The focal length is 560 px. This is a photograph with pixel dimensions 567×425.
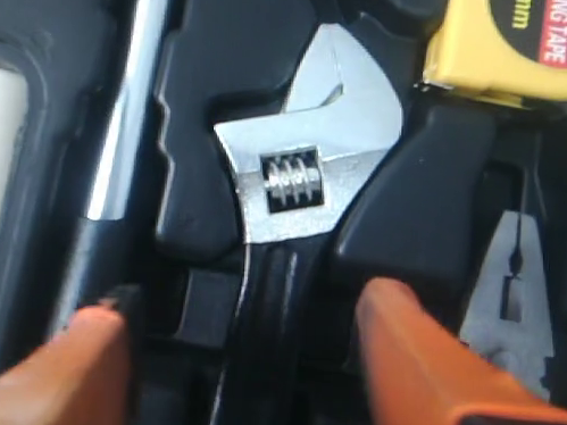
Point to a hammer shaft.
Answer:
(130,121)

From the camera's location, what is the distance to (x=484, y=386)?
0.082 m

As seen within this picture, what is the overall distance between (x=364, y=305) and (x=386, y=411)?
2.2cm

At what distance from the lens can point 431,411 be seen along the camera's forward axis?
0.078 metres

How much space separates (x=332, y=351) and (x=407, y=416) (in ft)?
0.174

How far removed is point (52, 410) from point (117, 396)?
0.44 inches

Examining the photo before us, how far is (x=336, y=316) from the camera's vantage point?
0.436 feet

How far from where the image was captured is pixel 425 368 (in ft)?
0.278

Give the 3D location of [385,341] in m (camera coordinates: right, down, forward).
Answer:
(0.017, 0.022, 0.099)

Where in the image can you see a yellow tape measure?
(540,11)

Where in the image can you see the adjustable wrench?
[311, 171]

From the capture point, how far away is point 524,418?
0.240 ft

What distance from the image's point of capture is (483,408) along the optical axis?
0.075 m

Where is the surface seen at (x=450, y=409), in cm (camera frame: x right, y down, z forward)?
(2.1, 2.5, 7.4)

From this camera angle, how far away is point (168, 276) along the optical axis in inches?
4.97

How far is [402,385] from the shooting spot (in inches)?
3.25
